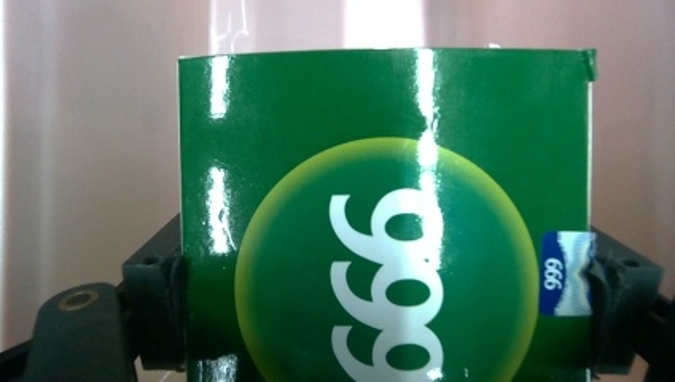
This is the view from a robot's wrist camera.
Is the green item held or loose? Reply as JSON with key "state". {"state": "held"}
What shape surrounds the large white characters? a circle with a yellow-green edge
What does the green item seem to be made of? glossy cardboard
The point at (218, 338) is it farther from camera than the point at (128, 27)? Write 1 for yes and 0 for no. 0
